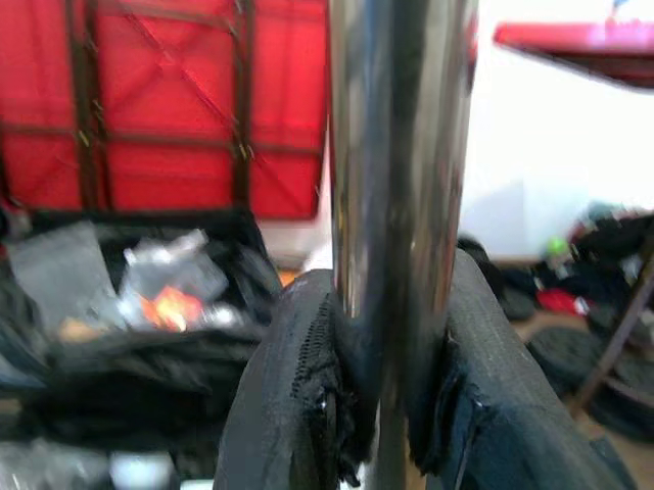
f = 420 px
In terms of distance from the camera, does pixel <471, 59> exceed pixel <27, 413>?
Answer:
No
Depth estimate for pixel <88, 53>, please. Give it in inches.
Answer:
38.5
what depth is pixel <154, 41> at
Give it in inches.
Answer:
39.9
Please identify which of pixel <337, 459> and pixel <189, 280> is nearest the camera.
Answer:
pixel <337, 459>
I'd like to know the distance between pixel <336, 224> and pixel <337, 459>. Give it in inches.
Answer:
1.4
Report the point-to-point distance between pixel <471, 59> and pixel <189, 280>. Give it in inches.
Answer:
31.6
